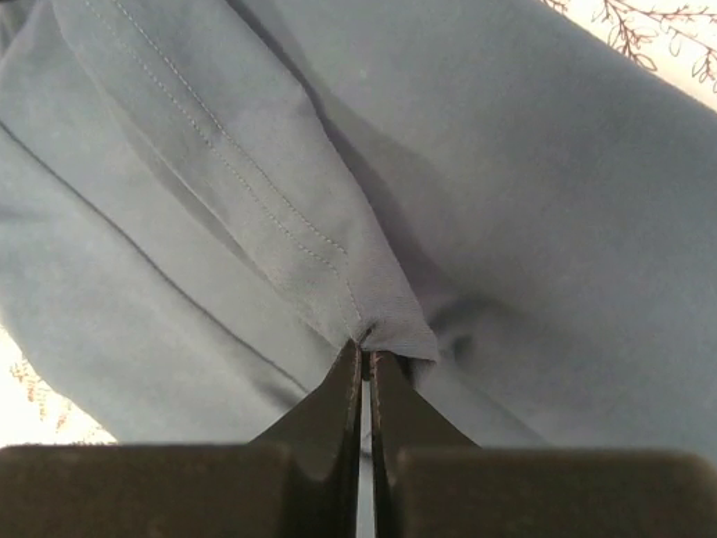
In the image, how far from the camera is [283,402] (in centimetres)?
21.1

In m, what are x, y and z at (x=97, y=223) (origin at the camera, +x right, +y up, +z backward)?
(-0.111, 0.019, -0.234)

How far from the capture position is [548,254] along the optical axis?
6.31 inches

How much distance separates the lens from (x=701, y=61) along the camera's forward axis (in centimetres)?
13.4

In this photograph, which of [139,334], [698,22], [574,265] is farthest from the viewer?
[139,334]

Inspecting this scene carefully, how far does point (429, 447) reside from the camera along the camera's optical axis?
77 millimetres

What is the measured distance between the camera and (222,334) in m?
0.220

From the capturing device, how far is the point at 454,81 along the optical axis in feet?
0.533

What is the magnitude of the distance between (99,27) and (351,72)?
80 mm

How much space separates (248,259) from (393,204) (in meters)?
0.062

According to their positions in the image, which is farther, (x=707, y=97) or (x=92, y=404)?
(x=92, y=404)

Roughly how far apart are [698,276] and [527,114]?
0.211 ft

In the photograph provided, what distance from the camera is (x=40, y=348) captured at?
246 millimetres

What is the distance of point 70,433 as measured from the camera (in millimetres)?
292

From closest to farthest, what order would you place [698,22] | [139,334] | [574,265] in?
[698,22]
[574,265]
[139,334]

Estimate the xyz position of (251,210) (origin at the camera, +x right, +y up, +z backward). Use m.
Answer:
(-0.034, 0.019, -0.177)

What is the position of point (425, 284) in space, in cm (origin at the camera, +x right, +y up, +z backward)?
(2.2, -0.5, -18.0)

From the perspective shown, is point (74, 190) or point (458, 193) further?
point (74, 190)

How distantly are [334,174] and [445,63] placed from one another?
4.7 centimetres

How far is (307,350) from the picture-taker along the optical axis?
20.2 centimetres

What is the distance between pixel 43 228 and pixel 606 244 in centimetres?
23.0

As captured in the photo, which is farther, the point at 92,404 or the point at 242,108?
the point at 92,404
